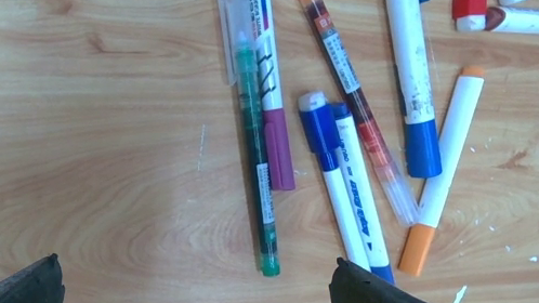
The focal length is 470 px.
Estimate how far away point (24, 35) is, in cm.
19.4
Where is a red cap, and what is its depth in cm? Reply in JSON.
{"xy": [468, 5], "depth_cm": 24.7}
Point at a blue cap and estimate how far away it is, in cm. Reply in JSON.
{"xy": [423, 156], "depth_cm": 25.2}
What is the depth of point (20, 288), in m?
0.12
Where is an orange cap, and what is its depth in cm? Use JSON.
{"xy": [420, 238], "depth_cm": 26.6}
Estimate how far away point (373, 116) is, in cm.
24.4
